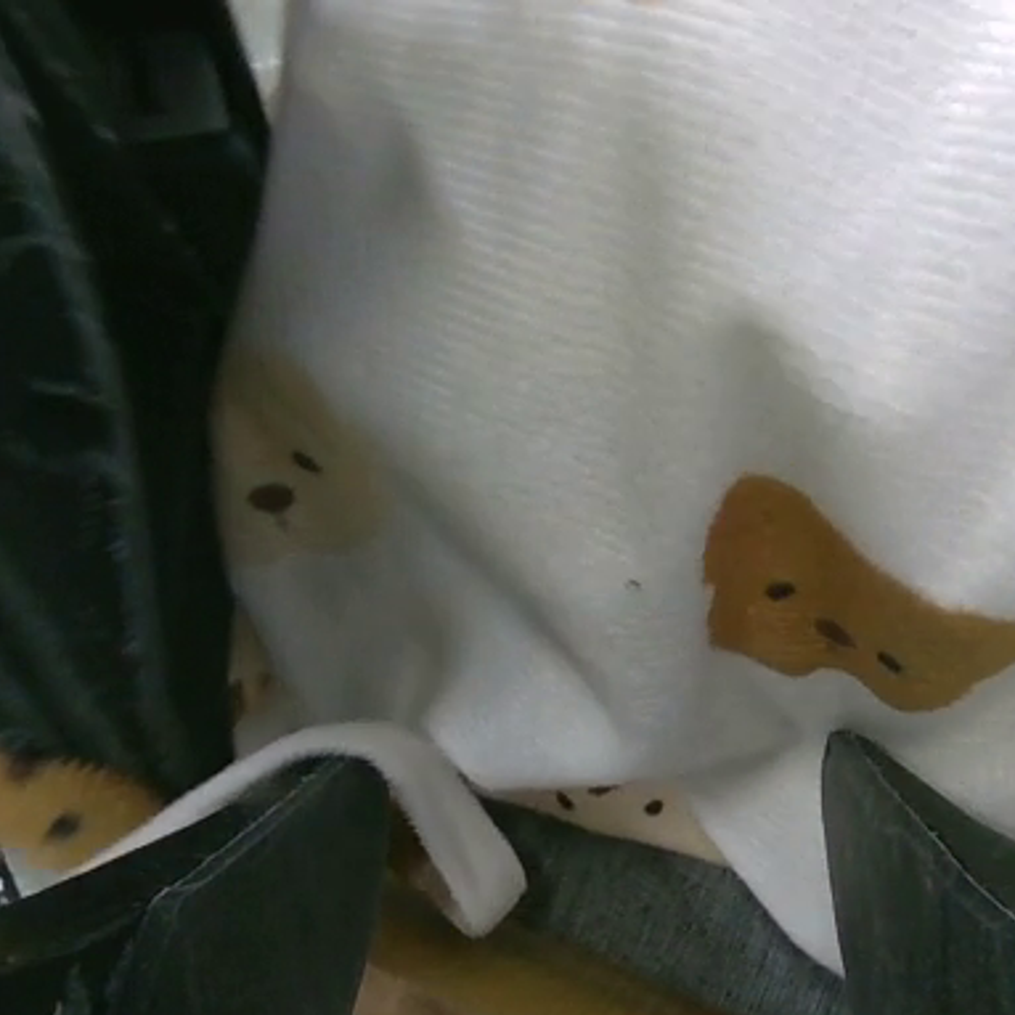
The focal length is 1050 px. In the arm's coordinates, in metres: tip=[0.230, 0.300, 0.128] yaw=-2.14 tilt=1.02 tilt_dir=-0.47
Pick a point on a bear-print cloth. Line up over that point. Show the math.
Bear-print cloth: at (735, 382)
Going straight down, the gripper lands at: (603, 759)
Error right in the picture ≈ 0.024 m
Error up in the picture ≈ 0.032 m
Picture right, in the arm's axes = (cos(yaw), sin(yaw)) = (cos(-2.14), sin(-2.14)) = (-0.539, -0.842)
Picture up, in the arm's axes = (-sin(yaw), cos(yaw)) = (0.842, -0.539)
Move = error right × picture right + error up × picture up = 0.024 × (-0.539, -0.842) + 0.032 × (0.842, -0.539) = (0.014, -0.037) m
Target = tip + move = (0.230, 0.300) + (0.014, -0.037) = (0.244, 0.263) m
Distance to move = √(0.014² + (-0.037)²) = 0.040 m
Already lined up (within 0.02 m)? 0.040 ≥ 0.02, so no
